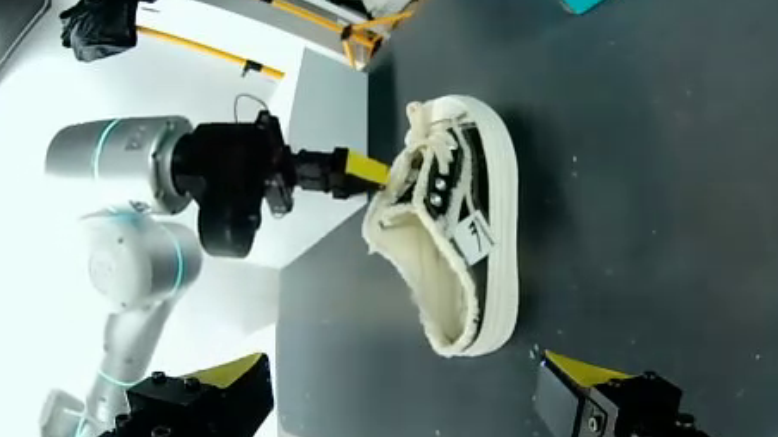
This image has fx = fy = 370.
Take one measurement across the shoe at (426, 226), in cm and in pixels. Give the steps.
Actual span ≈ 13.7 cm
Opposite edges: (362, 227), (517, 225)
Span in pixels = sqrt((517 - 362)^2 + (227 - 225)^2) = 155 px
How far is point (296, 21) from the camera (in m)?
2.021
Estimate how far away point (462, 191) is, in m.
0.299
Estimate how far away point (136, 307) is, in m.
0.304
